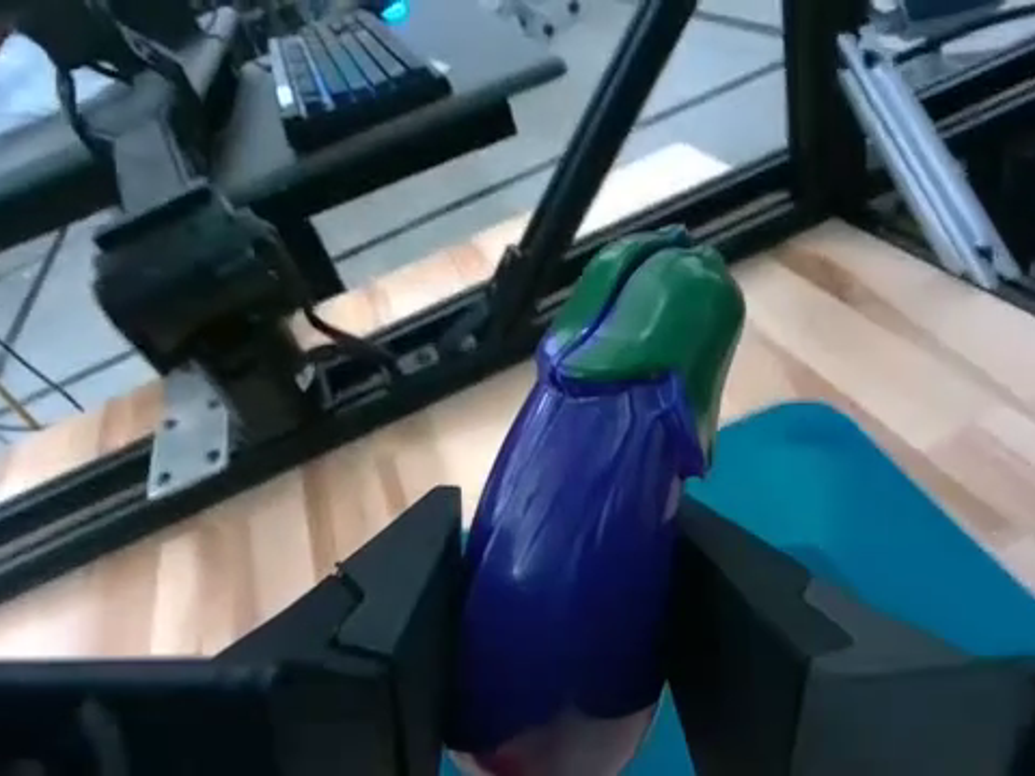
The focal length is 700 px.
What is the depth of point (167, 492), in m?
0.401
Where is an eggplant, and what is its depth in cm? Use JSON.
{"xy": [598, 496], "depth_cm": 8.5}
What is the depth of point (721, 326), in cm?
9.3
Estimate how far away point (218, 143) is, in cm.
75.5
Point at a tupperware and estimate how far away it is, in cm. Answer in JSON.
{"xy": [867, 518], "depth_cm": 23.9}
